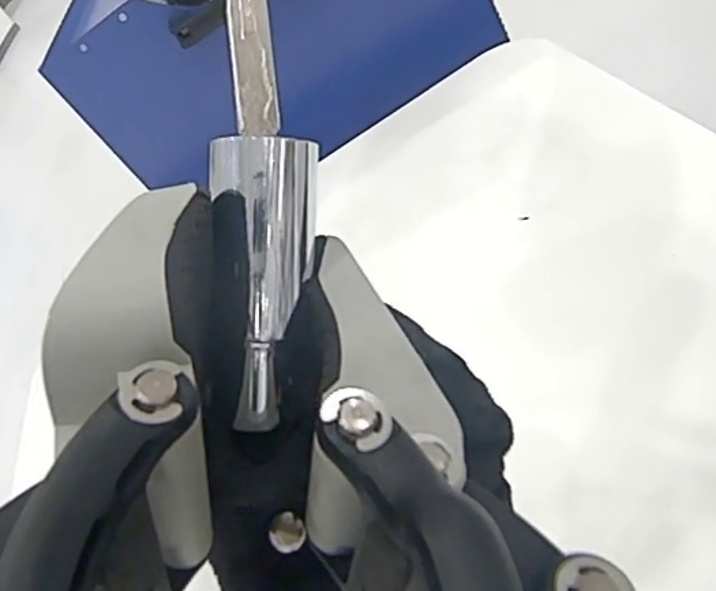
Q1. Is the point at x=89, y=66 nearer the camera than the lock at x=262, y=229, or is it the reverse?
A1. lock at x=262, y=229

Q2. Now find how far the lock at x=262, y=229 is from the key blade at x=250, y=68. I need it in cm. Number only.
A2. 3.1

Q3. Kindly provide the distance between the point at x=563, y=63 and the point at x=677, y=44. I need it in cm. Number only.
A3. 106.7

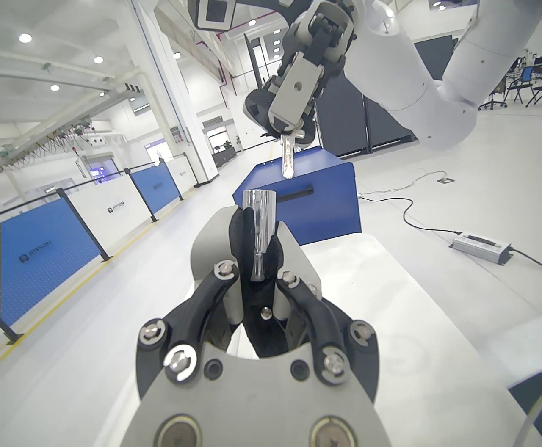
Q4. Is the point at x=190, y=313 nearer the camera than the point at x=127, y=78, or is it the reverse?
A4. point at x=190, y=313

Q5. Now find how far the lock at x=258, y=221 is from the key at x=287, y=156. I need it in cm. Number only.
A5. 5.8

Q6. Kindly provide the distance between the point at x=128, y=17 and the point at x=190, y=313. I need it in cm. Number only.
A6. 630.1

